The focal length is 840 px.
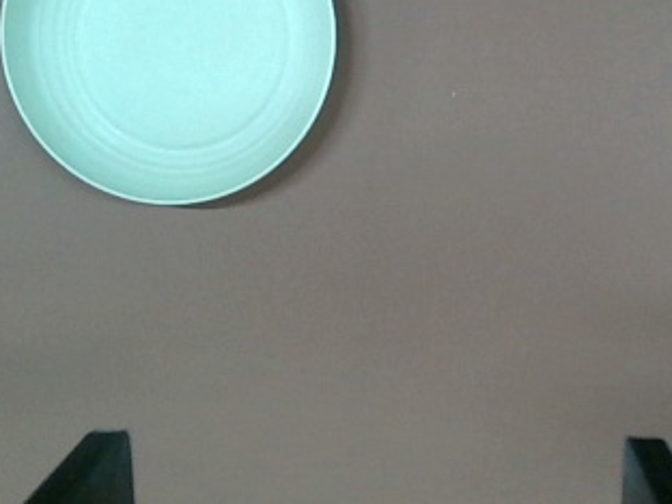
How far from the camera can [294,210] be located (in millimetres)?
590

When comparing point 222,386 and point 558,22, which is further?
point 222,386

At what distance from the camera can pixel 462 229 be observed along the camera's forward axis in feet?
1.892

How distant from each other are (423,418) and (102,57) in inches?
13.25

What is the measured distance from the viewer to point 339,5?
566 millimetres

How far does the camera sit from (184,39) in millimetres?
580

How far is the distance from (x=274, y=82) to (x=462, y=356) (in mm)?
230

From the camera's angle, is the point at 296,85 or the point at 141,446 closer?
the point at 296,85

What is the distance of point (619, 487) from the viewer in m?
0.585

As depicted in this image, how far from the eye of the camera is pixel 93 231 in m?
0.612

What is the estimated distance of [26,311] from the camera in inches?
24.68

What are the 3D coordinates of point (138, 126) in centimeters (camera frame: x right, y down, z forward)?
(-13.5, -8.8, 59.1)

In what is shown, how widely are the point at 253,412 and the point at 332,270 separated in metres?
0.116

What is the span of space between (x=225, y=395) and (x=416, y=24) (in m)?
0.292

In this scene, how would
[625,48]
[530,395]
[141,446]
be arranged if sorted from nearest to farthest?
[625,48] → [530,395] → [141,446]

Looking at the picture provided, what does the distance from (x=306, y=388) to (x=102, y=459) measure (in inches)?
18.23

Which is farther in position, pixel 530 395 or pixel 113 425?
pixel 113 425

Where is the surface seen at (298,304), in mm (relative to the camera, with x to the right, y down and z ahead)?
(-25, 36, 599)

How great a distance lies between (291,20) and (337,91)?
5.8 cm

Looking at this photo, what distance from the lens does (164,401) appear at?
622 mm

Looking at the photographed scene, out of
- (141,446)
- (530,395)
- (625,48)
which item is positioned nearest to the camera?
(625,48)

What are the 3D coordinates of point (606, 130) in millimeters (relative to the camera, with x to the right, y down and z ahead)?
(186, -83, 554)

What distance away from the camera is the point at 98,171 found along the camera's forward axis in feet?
1.939
